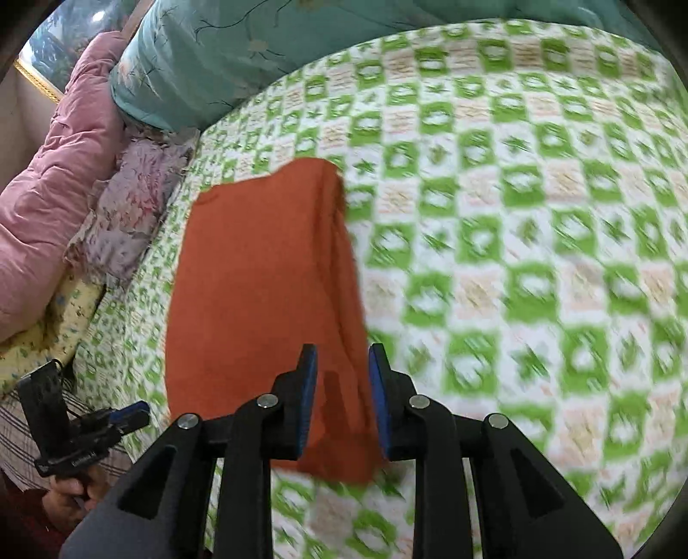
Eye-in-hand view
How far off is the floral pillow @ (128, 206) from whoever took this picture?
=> Approximately 447 mm
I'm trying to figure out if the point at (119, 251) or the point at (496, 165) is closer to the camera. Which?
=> The point at (496, 165)
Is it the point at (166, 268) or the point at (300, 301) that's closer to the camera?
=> The point at (300, 301)
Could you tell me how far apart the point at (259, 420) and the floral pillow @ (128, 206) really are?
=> Approximately 638 mm
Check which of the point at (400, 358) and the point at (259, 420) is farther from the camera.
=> The point at (400, 358)
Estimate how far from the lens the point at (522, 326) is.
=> Approximately 144 mm
